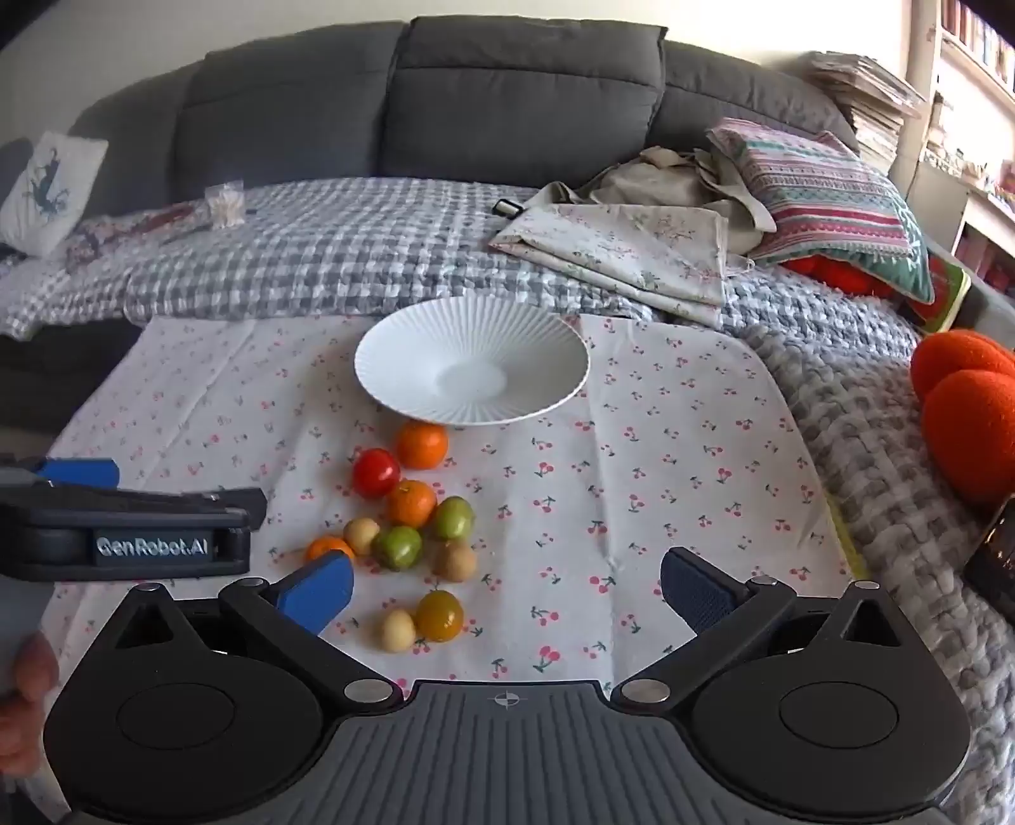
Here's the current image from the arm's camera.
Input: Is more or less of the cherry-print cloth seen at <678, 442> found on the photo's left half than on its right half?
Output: less
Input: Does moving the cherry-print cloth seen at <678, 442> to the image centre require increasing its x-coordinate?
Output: no
